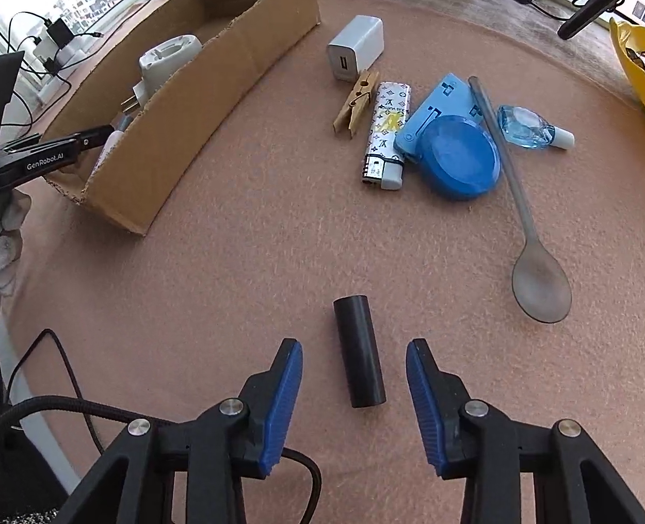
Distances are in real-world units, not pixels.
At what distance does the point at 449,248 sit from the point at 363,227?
0.047 meters

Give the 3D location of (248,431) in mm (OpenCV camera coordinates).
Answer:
(-20, 43, 72)

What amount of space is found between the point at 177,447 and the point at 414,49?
286mm

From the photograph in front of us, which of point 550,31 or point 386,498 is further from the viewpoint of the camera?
point 550,31

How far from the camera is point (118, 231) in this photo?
0.689 feet

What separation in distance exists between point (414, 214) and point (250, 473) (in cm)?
14.6

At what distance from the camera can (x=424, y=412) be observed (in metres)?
0.082

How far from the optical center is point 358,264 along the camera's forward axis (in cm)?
16.5

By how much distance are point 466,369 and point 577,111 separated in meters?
0.215

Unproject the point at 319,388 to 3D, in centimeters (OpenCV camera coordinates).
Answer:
(-0.2, 6.2, 14.9)

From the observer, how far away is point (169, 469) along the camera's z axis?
6.5cm

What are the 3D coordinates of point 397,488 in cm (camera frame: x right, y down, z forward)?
(3.4, 11.2, 12.5)

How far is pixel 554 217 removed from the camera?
14.9 centimetres

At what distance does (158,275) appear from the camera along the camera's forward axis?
0.621ft

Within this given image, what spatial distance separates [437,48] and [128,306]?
1.002 feet

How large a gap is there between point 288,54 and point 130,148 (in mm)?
159

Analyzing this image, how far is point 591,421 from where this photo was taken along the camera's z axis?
0.110 metres

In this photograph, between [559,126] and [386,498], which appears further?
[559,126]

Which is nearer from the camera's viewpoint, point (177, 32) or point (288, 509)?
point (288, 509)

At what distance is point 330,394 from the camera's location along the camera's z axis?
0.483 feet

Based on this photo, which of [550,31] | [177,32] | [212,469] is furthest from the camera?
[177,32]

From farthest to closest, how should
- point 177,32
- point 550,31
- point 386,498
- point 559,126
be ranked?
point 177,32, point 550,31, point 559,126, point 386,498

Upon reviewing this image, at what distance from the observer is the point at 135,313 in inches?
7.27
